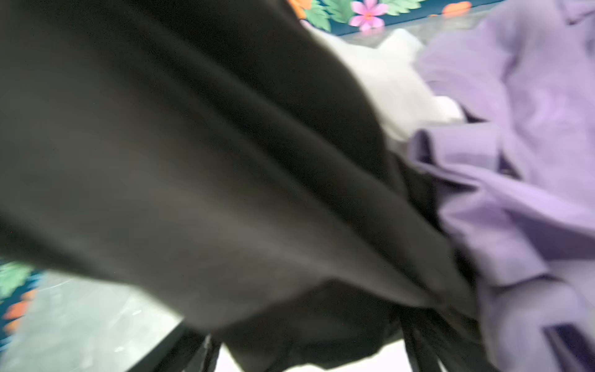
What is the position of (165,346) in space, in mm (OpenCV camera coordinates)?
(-43, 46, 62)

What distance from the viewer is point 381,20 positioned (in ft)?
1.177

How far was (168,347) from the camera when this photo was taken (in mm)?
61

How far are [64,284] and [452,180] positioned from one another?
0.699 meters

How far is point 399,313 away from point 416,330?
14mm

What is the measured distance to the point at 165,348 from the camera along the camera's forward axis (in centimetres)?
6.0

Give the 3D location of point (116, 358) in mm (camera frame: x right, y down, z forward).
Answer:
(-296, 253, 317)

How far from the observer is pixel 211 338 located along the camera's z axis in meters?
0.079

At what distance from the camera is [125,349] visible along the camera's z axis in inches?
12.48

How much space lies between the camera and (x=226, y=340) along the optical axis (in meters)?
0.082

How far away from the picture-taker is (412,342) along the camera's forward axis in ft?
0.271

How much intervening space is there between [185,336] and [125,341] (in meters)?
0.400

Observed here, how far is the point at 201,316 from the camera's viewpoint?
72mm

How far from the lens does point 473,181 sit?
0.283 feet

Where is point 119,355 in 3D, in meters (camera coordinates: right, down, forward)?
(-0.291, 0.248, 0.317)

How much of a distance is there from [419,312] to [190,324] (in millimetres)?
82
